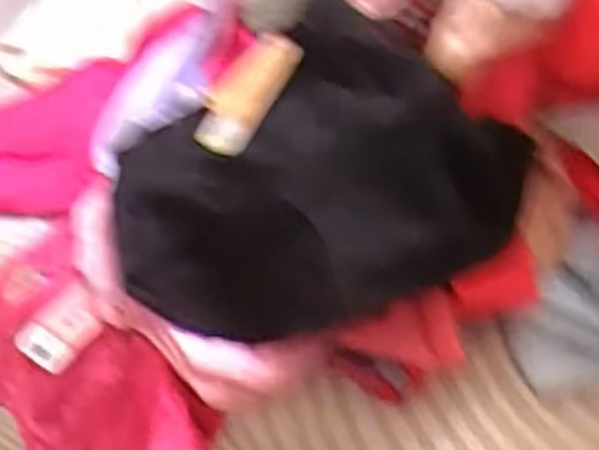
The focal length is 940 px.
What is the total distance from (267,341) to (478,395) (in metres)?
0.131

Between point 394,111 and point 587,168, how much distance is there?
5.13 inches

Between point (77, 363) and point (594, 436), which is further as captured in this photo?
point (77, 363)

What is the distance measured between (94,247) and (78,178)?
0.088 metres

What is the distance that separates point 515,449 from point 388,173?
0.592ft

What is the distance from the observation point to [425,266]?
1.816ft

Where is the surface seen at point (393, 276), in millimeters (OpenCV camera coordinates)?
(55, 30, 551)

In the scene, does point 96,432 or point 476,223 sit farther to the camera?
point 96,432

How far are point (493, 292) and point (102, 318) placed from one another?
0.825ft

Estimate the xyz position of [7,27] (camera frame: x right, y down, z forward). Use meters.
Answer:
(-0.270, -0.184, 0.905)

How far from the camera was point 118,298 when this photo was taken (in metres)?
0.626

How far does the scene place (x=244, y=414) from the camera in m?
0.590

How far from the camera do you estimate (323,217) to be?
22.39 inches

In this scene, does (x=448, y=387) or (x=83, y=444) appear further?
(x=83, y=444)

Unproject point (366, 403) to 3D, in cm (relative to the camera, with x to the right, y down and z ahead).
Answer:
(3.9, 10.4, 55.3)

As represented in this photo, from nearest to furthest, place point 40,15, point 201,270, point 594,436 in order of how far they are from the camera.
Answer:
point 594,436
point 201,270
point 40,15

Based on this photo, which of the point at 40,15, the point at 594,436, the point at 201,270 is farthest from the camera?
the point at 40,15

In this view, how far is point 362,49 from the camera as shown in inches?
24.75

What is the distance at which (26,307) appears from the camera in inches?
25.44

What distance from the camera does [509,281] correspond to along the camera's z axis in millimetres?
563

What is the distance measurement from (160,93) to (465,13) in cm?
26.3

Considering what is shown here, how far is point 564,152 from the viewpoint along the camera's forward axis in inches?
23.67

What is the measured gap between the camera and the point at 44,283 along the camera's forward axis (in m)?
0.648
